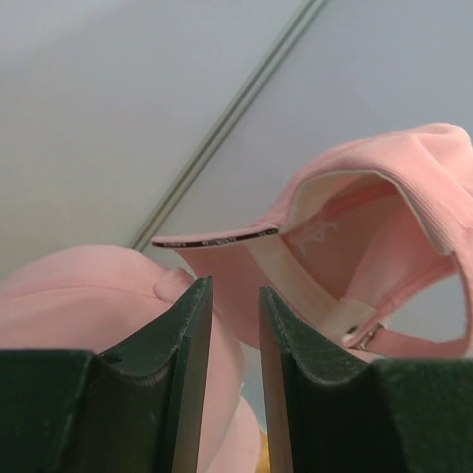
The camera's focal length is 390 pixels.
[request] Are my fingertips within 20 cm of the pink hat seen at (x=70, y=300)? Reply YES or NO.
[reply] YES
